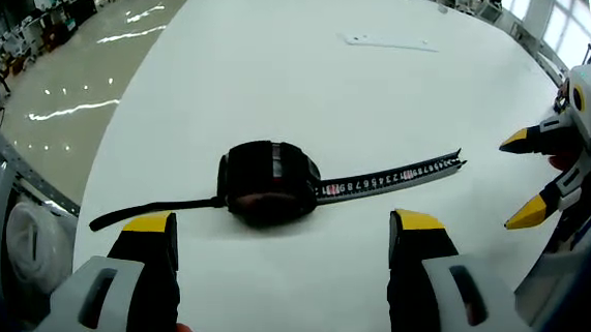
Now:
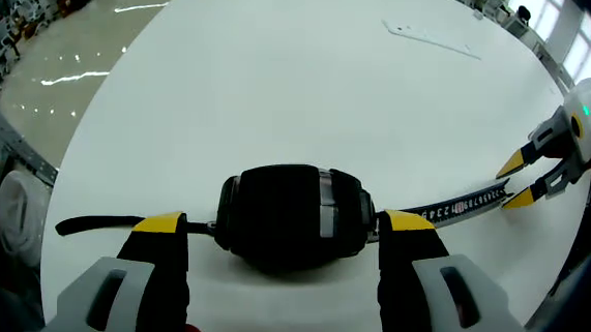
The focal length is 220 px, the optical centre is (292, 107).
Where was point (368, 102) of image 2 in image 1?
[327, 102]
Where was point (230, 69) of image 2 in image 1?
[218, 89]
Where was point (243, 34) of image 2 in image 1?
[225, 60]
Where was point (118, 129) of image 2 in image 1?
[135, 143]
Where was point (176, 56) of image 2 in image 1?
[174, 83]
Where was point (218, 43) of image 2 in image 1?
[206, 70]
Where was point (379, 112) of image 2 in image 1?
[335, 108]
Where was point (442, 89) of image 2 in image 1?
[395, 84]
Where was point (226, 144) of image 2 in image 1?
[220, 143]
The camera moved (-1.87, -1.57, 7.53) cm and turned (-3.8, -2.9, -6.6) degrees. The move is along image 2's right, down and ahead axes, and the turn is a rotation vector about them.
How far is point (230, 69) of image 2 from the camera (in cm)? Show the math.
Same point in image 1: (218, 89)
Lens distortion: small
Without the rotation = (218, 89) rotated by (3.8, 2.9, 6.6) degrees = (233, 67)
Shift in x = 233 - 230 = 3 px, too small to triangulate
Depth: about 25.3 cm
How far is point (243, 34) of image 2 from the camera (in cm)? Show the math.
Same point in image 1: (225, 60)
Lens distortion: small
Without the rotation = (225, 60) rotated by (3.8, 2.9, 6.6) degrees = (243, 38)
Shift in y = 38 - 34 = 4 px, too small to triangulate
Depth: about 30.5 cm
